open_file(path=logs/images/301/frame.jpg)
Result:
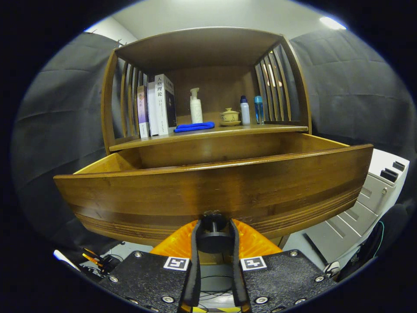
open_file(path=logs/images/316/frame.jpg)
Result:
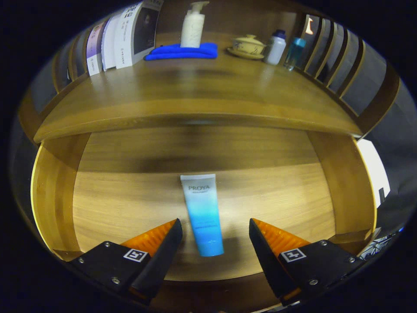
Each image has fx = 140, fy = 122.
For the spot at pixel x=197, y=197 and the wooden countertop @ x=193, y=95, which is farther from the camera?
the spot at pixel x=197, y=197
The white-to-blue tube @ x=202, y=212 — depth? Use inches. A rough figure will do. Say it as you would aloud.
six inches
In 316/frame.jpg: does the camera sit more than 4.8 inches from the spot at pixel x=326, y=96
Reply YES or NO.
YES
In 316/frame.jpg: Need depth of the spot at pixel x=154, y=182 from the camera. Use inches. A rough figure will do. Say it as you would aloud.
seven inches
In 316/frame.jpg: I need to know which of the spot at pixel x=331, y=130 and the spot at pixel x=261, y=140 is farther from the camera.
the spot at pixel x=261, y=140
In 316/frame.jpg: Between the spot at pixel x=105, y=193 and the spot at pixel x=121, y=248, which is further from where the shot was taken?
the spot at pixel x=105, y=193
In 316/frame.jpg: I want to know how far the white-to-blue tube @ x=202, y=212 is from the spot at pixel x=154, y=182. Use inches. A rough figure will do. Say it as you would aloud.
three inches
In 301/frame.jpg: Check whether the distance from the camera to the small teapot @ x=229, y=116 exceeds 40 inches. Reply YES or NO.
NO
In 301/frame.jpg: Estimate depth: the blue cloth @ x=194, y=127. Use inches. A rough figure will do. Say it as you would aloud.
twenty inches
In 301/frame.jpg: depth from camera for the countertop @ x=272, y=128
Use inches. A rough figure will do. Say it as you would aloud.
twelve inches
